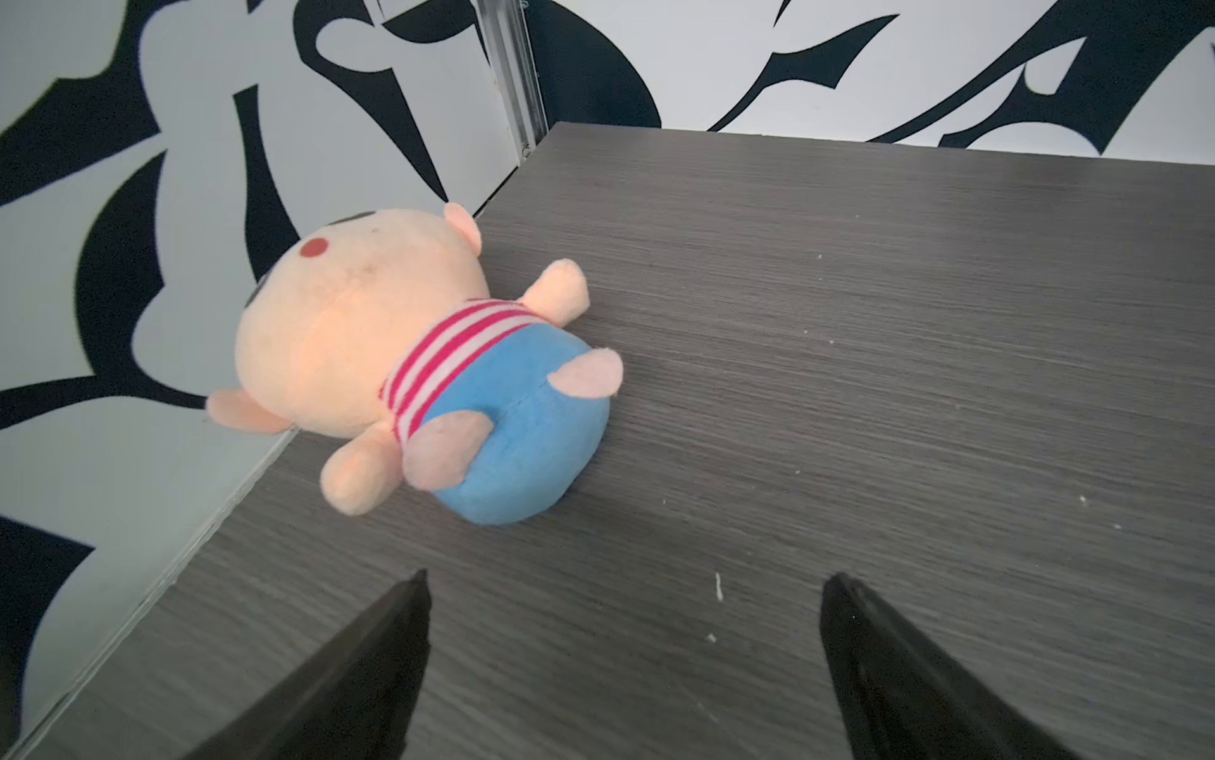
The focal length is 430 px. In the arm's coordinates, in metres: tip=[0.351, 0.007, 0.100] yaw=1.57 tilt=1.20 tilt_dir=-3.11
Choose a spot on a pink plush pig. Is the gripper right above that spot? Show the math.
Pink plush pig: pixel (395, 342)
Where the gripper would land: (636, 673)
Error right in the image ≈ -0.090 m
Error up in the image ≈ 0.094 m
Image right, in the arm's axes = (cos(yaw), sin(yaw)) = (cos(1.57), sin(1.57)) = (0.001, 1.000)
Image up, in the arm's axes = (-sin(yaw), cos(yaw)) = (-1.000, 0.001)
Move = error right × image right + error up × image up = -0.090 × (0.001, 1.000) + 0.094 × (-1.000, 0.001) = (-0.094, -0.090) m
Target = tip + move = (0.351, 0.007) + (-0.094, -0.090) = (0.257, -0.083) m
Distance to move = √((-0.094)² + (-0.090)²) = 0.130 m
Lined up (within 0.02 m)? 0.130 ≥ 0.02, so no
